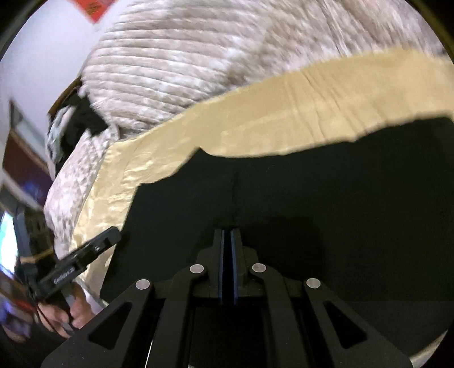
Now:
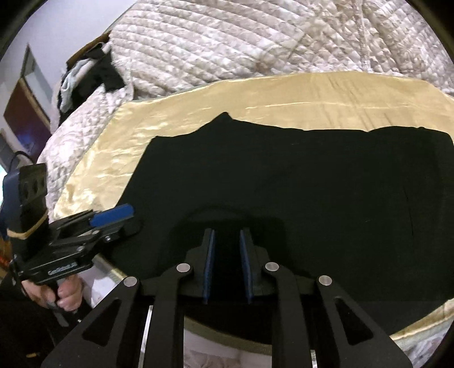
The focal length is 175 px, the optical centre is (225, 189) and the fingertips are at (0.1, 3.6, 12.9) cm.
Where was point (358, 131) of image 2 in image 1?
[343, 142]
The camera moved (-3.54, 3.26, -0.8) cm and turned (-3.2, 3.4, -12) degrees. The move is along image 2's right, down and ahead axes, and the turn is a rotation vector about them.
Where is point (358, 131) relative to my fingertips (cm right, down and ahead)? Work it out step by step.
In image 1: (343, 142)
Lens distortion: too large to triangulate
Depth by eye ≈ 14.2 cm
Right of the camera ≈ 14.5 cm
Down from the camera ≈ -6.4 cm
Offset = (right, down, depth) - fingertips = (14.5, -6.4, 14.2) - (0.1, 3.6, 12.9) = (14.4, -10.0, 1.3) cm
Would closing now pinch that exact spot? no
